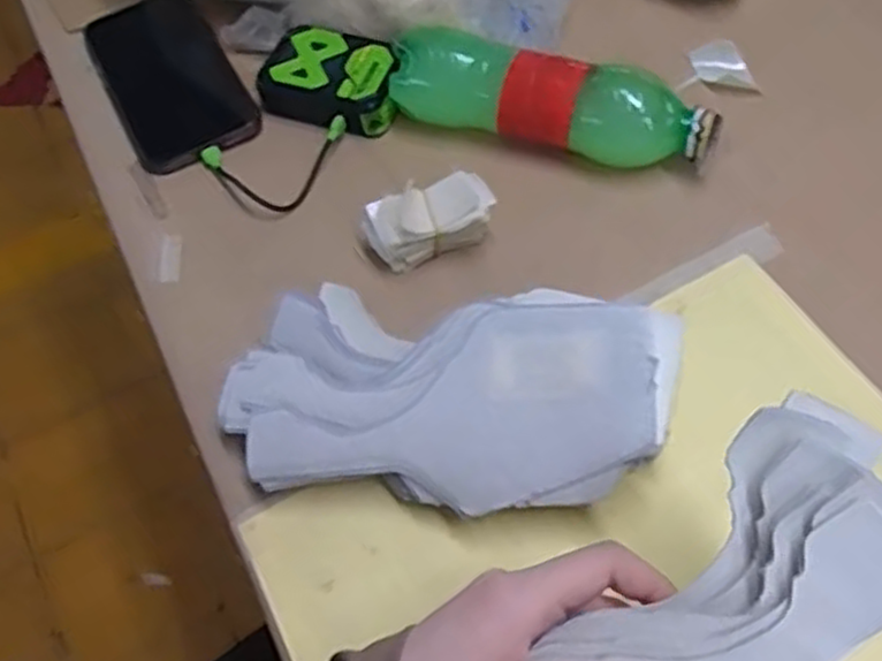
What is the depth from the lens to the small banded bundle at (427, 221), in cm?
48.8
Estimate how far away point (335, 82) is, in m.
0.541
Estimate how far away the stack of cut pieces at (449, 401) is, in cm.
41.2
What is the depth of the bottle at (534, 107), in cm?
52.3
